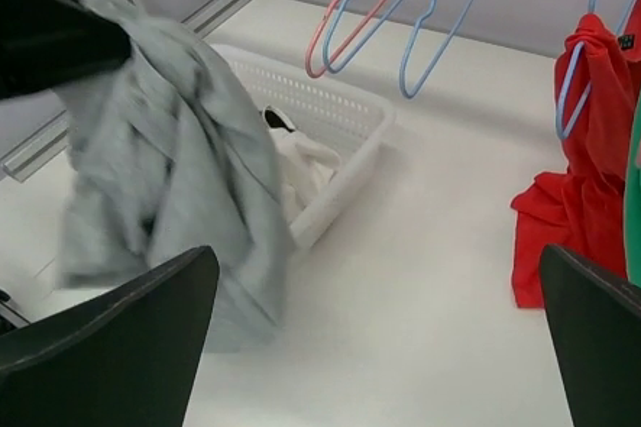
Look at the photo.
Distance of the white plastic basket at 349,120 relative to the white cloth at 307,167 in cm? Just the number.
11.4
